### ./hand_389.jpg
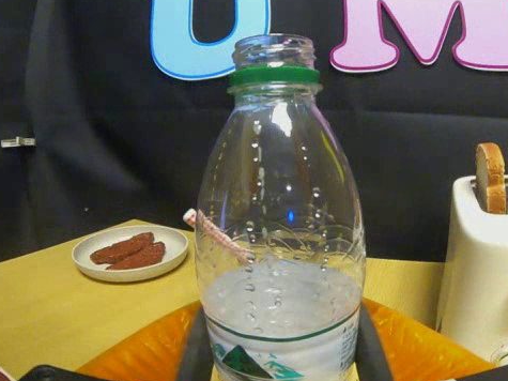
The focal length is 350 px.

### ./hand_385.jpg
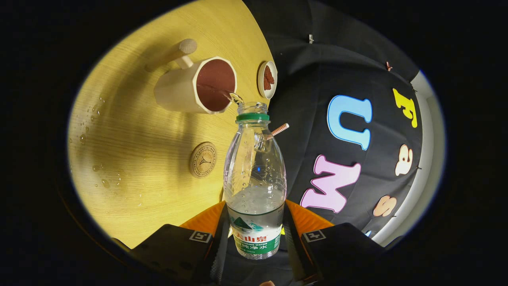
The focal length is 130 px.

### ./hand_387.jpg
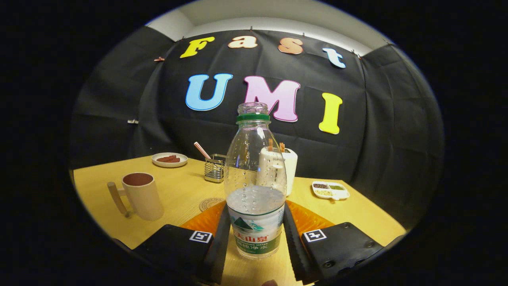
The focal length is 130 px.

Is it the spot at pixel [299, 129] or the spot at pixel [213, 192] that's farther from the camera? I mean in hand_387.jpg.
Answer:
the spot at pixel [299, 129]
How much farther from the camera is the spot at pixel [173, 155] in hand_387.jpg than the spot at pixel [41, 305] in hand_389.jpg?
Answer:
227 millimeters
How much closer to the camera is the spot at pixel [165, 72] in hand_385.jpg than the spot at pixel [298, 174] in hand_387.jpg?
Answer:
556 millimeters
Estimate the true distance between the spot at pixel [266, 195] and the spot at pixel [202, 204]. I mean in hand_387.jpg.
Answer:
234 millimeters
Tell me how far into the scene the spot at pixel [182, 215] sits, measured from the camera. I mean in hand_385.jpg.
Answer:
220 millimeters
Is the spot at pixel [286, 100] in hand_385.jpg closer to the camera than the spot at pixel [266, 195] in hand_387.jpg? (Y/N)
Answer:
N
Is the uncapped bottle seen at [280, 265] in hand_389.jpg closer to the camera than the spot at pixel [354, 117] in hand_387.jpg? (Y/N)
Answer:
Y
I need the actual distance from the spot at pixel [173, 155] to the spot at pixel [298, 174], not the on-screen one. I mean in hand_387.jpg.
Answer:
712 millimeters
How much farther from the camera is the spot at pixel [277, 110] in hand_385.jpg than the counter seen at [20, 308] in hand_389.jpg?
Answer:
284 millimeters
